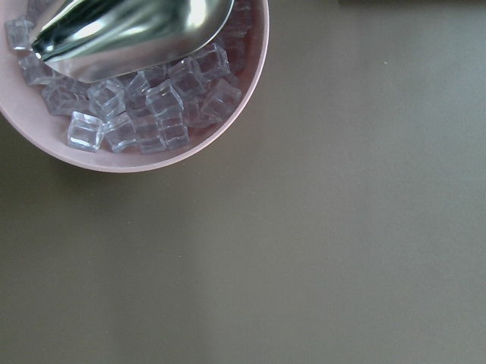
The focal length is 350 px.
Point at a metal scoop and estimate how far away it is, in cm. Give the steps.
Pixel: (130, 30)
Edge pixels: (29, 41), (209, 41)
Size in pixels = 209 - 29 = 180 px
Physical size ≈ 13.0 cm
Distance = focal length * physical size / size in pixels = 350 * 13.0 / 180 = 25.3 cm
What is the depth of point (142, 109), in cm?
27.8
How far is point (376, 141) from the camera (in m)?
0.335
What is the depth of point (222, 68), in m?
0.272
